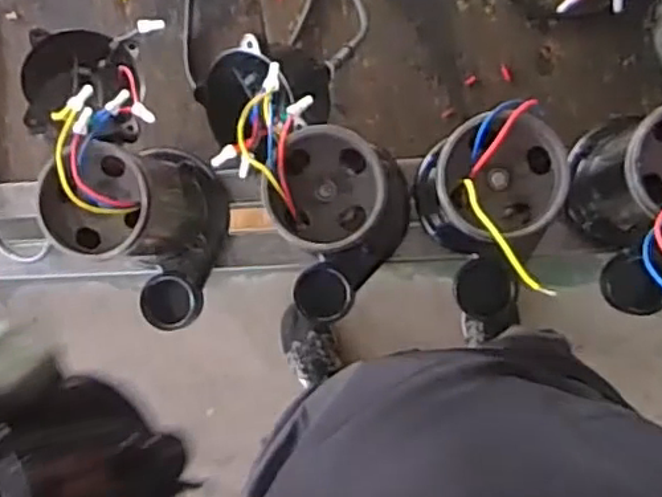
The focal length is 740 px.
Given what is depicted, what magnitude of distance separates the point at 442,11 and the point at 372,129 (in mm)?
129

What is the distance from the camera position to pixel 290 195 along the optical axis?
0.549 metres

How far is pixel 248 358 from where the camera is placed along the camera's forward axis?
1.513 meters

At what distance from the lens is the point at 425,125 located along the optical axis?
2.338ft

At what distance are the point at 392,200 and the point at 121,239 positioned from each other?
25.5cm

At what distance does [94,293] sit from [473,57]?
3.447ft

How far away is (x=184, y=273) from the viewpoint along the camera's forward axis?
2.296 ft

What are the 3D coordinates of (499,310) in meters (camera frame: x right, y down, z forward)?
(0.324, 0.121, 1.432)

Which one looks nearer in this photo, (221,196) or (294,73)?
(294,73)

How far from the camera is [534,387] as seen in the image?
45.3cm

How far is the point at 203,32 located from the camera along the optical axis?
734 mm

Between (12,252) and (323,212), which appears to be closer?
(323,212)

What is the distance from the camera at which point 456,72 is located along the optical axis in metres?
0.712

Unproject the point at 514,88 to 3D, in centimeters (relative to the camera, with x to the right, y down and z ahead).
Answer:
(17.2, -15.1, 71.0)

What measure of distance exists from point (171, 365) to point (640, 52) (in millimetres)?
1121

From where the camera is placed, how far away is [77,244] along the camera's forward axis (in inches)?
22.66

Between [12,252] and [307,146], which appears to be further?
[12,252]

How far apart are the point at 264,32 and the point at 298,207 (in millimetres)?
257

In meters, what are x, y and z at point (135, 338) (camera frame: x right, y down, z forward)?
(-0.409, 0.189, 1.517)

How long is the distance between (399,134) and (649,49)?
0.233 m

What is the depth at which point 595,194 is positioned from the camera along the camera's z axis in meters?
0.663
